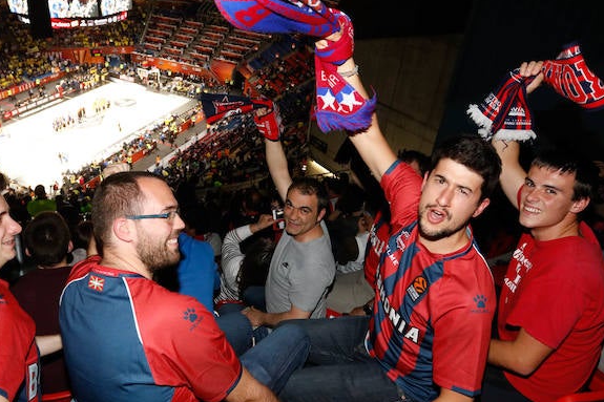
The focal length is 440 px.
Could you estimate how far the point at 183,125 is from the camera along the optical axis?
24.2 m

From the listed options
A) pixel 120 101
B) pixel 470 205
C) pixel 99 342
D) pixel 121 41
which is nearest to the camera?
pixel 99 342

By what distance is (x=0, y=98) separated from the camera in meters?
24.7

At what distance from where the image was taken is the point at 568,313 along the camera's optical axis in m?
2.54

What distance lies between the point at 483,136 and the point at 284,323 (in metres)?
2.02

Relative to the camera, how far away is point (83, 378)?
1928 mm

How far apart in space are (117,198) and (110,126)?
81.6 feet

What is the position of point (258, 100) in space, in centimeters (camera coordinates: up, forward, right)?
(95, 405, -42)

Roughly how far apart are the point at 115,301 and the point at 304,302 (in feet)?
6.07

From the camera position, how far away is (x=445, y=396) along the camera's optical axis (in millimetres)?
2151

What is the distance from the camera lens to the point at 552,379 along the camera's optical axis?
2850 mm

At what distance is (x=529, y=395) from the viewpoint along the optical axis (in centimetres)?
293

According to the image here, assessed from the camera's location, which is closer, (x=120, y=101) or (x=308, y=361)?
(x=308, y=361)

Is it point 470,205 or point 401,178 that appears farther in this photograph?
point 401,178

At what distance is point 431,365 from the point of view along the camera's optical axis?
99.8 inches

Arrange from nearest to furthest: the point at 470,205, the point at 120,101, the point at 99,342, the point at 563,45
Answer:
the point at 99,342 < the point at 470,205 < the point at 563,45 < the point at 120,101

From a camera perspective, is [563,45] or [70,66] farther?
[70,66]

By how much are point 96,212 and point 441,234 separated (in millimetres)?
1823

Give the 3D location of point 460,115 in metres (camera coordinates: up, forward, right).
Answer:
(2.05, 10.86, 3.73)

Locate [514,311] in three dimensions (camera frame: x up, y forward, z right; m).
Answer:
(-0.63, 2.69, 1.21)

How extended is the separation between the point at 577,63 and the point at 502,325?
75.9 inches

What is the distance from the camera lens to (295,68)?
30.1m

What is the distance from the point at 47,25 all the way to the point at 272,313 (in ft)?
26.4
